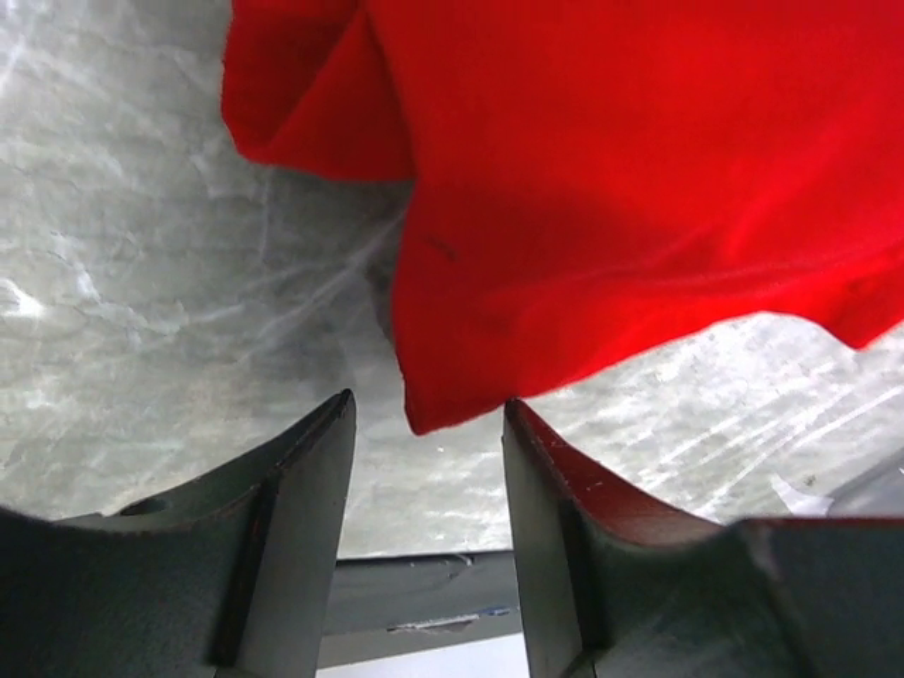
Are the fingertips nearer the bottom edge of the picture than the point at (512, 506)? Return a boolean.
false

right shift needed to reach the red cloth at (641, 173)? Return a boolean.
true

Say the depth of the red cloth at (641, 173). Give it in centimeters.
12.1 cm

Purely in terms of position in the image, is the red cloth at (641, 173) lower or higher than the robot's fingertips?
higher

